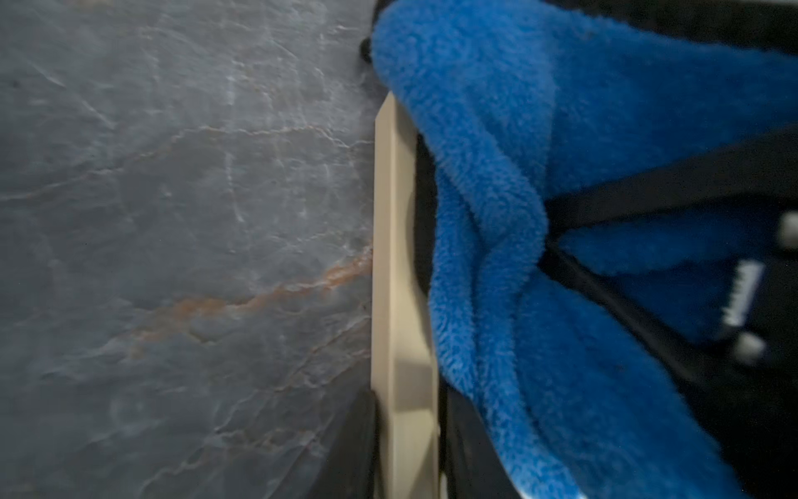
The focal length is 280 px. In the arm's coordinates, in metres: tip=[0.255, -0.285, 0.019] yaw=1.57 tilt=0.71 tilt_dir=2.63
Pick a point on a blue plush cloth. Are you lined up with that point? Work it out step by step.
Blue plush cloth: pixel (552, 101)
Where the gripper would land if it went straight down: (401, 404)
Gap right in the image ≈ 0.034 m
Gap up in the image ≈ 0.088 m
Image right, in the arm's axes = (cos(yaw), sin(yaw)) = (cos(1.57), sin(1.57)) = (0.001, 1.000)
Image up, in the arm's axes = (-sin(yaw), cos(yaw)) = (-1.000, 0.001)
Move = gap right * image right + gap up * image up = 0.034 * (0.001, 1.000) + 0.088 * (-1.000, 0.001) = (-0.088, 0.034) m
Goal = tip + move = (0.255, -0.285) + (-0.088, 0.034) = (0.167, -0.251) m
Distance to move = sqrt((-0.088)^2 + 0.034^2) = 0.094 m
Lined up (within 0.02 m)? 0.094 >= 0.02, so no
